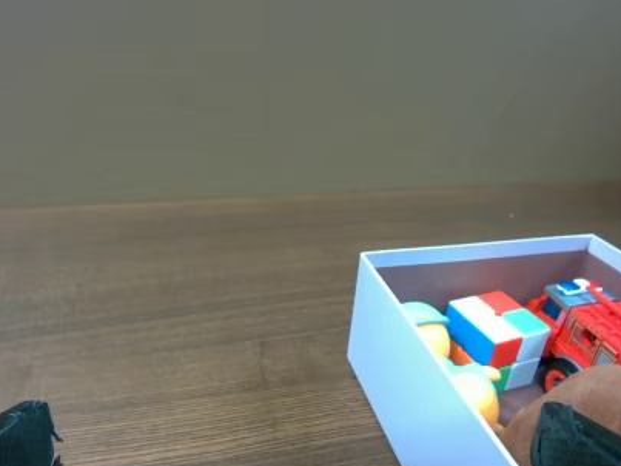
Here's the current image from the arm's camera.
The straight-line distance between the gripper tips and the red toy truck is 0.288 metres.
